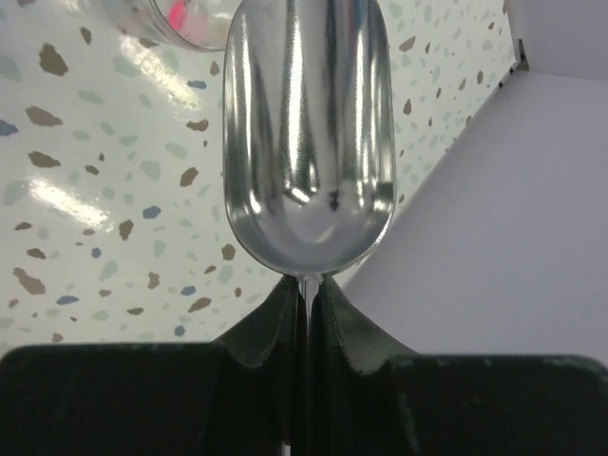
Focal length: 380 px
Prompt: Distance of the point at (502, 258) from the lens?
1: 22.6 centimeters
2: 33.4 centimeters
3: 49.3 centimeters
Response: 3: 49.3 centimeters

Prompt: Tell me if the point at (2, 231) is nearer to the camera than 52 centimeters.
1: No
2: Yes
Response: 2: Yes

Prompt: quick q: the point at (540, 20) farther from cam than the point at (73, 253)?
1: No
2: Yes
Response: 2: Yes

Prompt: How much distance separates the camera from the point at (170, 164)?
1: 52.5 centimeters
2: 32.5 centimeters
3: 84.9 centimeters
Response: 2: 32.5 centimeters

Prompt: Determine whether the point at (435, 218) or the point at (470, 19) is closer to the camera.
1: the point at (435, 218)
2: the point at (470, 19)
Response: 2: the point at (470, 19)

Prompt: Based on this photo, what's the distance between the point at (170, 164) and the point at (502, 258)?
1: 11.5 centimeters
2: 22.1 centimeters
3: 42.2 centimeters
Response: 3: 42.2 centimeters

